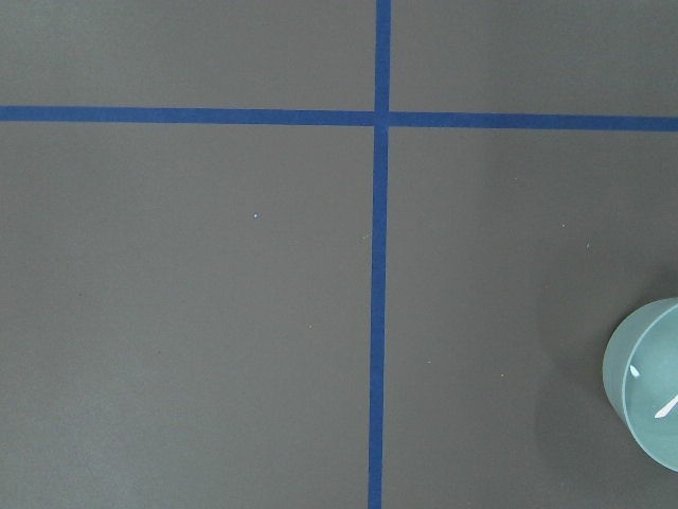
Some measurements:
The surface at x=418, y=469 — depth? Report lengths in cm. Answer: approx. 36.3 centimeters
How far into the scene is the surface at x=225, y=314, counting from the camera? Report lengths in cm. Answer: approx. 35.0 centimeters
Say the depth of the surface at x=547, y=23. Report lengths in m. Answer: approx. 0.336 meters
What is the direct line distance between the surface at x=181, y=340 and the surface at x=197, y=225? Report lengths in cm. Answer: approx. 8.3 centimeters
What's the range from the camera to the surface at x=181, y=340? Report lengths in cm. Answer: approx. 35.1 centimeters
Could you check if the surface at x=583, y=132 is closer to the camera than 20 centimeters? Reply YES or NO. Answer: NO
